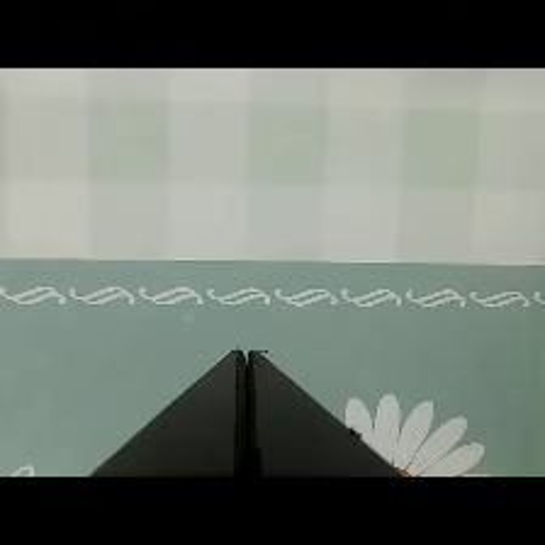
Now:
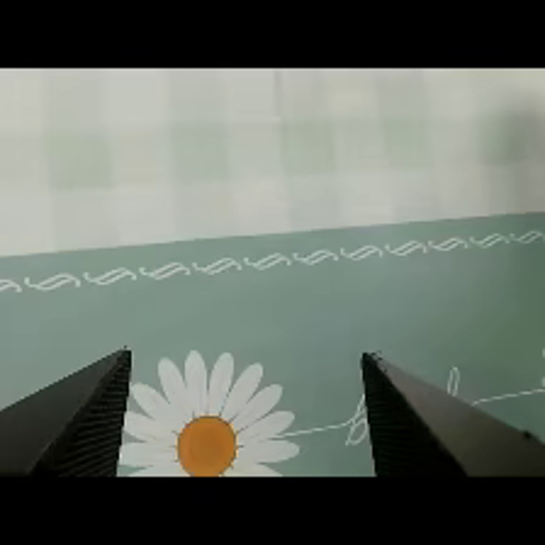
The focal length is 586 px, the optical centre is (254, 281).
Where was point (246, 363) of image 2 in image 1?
[448, 416]
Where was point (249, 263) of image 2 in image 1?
[476, 299]
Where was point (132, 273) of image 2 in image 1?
[333, 296]
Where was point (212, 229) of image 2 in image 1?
[439, 252]
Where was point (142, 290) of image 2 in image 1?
[341, 318]
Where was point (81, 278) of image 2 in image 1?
[271, 295]
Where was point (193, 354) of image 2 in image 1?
[389, 398]
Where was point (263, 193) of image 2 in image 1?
[513, 210]
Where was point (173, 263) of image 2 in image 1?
[384, 290]
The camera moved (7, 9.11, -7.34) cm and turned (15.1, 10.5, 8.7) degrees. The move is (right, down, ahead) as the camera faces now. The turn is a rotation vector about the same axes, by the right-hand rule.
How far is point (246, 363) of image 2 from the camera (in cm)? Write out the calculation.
In image 1: (448, 416)
Lens distortion: small
Corrected for the turn = (448, 416) rotated by (-15.1, -10.5, -8.7) degrees = (377, 556)
Shift in y = 556 - 363 = 193 px
Pixels from centre = 556 - 281 = 275 px
Depth = (focal length × move down - pixels from centre × move ahead) / shift = (586 × 9.11 - 275 × (-7.34)) / 193 = (5338.46 - (-2018.5)) / 193 = 7356.96 / 193 = 38.1 cm
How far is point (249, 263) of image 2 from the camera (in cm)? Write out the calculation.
In image 1: (476, 299)
Lens distortion: small
Corrected for the turn = (476, 299) rotated by (-15.1, -10.5, -8.7) degrees = (377, 427)
Shift in y = 427 - 263 = 164 px
Pixels from centre = 427 - 281 = 146 px
Depth = (focal length × move down - pixels from centre × move ahead) / shift = (586 × 9.11 - 146 × (-7.34)) / 164 = (5338.46 - (-1071.64)) / 164 = 6410.1 / 164 = 39.1 cm
